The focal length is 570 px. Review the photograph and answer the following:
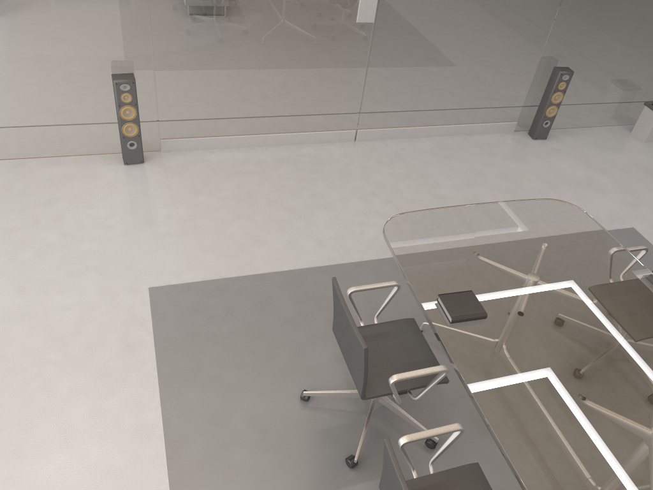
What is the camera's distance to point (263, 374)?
3.09 metres

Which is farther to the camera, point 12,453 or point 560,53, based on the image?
point 560,53

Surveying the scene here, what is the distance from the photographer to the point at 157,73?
4.23 m

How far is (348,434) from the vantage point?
9.42 feet

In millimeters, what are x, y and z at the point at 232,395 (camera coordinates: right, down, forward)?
(-494, 789, 2971)

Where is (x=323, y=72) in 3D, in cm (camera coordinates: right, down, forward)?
(-2, -141, 463)

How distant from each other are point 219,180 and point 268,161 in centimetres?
50

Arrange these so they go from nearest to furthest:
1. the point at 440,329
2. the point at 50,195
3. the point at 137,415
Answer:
the point at 440,329 → the point at 137,415 → the point at 50,195

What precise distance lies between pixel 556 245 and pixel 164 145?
10.2 ft

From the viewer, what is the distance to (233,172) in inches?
179

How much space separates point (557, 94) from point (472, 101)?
0.81 m

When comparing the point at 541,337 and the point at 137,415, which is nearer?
the point at 541,337

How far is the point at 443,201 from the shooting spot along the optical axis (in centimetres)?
459

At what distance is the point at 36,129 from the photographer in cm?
424

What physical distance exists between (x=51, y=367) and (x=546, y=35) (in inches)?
186

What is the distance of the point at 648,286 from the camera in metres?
2.92

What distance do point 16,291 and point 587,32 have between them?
16.8ft

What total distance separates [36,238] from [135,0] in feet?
5.72

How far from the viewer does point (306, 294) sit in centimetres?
360

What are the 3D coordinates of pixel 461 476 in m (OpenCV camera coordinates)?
(0.55, 0.95, 2.31)

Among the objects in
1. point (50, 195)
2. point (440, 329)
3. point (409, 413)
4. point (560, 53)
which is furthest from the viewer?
point (560, 53)

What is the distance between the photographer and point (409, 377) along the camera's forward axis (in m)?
2.39

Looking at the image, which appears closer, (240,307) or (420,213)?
(420,213)
